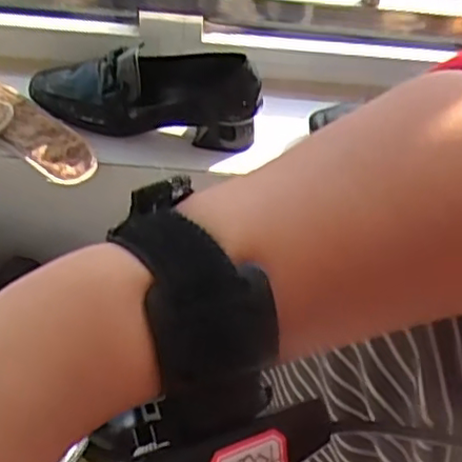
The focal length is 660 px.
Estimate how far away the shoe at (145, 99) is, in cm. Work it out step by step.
Edges: (31, 77), (259, 109)
Real size parallel to the image plane: about 25.1 cm
Size in pixels = sqrt((259 - 31)^2 + (109 - 77)^2) = 230 px
Distance from the camera = focal length * real size / size in pixels = 660 * 25.1 / 230 = 72.0 cm
